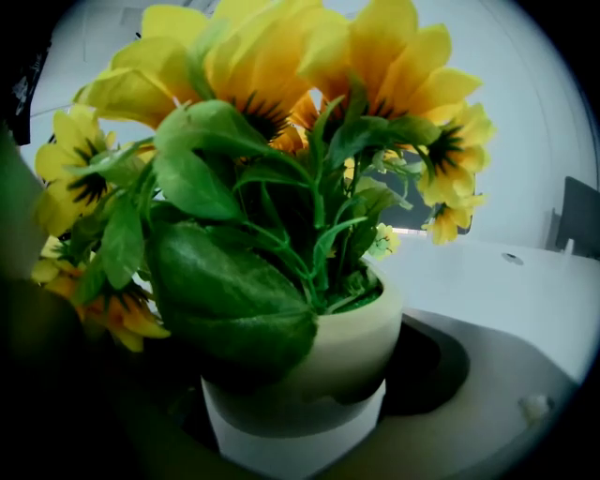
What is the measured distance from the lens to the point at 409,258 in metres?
0.245

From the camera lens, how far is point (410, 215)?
34.0cm

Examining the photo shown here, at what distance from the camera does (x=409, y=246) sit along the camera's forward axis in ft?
0.961

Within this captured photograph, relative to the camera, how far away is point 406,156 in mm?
297

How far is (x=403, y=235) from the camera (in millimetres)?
353

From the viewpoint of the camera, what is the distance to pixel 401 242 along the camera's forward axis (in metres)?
0.320
